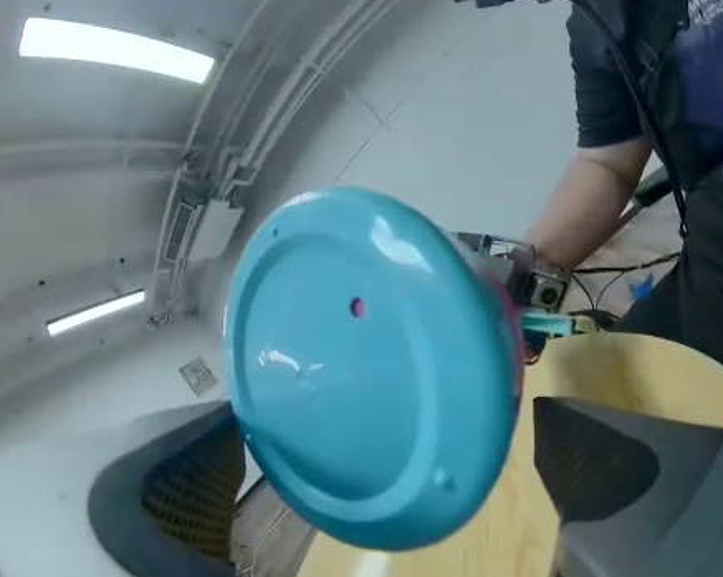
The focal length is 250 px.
How far does the camera sit from pixel (219,319)? A rough figure will do.
Answer: 4.6 m
Quick one: depth of pixel (378,118)? A rough figure will do.
Answer: 2.3 m
Who is nearer to the camera, pixel (181,354) or pixel (387,50)?
Answer: pixel (387,50)
the depth at pixel (204,386)? A rough figure will do.
Answer: 4.1 m
For this image, determine the depth of pixel (548,109). A rough figure will do.
Answer: 1.6 m
Need depth of pixel (169,338) from the camera. A rough figure will do.
Answer: 4.1 m
